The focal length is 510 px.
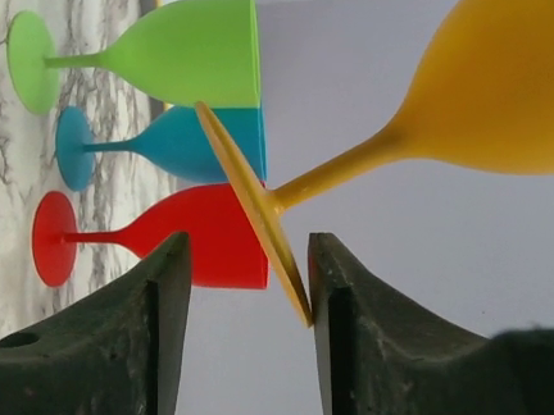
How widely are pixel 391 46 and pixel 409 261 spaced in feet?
1.245

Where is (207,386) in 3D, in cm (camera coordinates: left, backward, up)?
(11.0, -80.8, -28.0)

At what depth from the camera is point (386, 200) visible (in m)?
0.842

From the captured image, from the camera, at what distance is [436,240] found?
828mm

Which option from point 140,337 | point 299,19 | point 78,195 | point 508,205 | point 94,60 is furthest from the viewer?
point 299,19

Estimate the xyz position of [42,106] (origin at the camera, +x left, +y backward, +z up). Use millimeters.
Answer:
(177, -376, 76)

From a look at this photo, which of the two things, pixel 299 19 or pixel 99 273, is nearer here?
pixel 99 273

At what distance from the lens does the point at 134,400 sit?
0.084 metres

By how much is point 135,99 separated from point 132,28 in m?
0.290

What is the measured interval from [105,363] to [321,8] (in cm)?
92.6

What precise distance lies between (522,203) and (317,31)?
1.507ft

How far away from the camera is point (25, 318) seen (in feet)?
1.144

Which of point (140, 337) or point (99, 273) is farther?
point (99, 273)

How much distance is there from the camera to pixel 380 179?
0.849 metres

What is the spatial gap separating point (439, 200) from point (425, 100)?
72.2 centimetres

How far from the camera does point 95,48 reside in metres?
0.491

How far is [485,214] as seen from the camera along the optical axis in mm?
830

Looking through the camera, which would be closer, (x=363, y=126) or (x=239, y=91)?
(x=239, y=91)

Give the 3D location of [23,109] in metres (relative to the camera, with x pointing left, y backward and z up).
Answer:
(0.179, -0.350, 0.069)

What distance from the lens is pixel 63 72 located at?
41.6 cm

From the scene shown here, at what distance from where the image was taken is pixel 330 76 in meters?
0.883

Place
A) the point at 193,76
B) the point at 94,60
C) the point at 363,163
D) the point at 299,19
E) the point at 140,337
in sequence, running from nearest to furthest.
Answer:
the point at 140,337 < the point at 363,163 < the point at 193,76 < the point at 94,60 < the point at 299,19

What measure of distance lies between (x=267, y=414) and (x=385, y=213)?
0.368 m
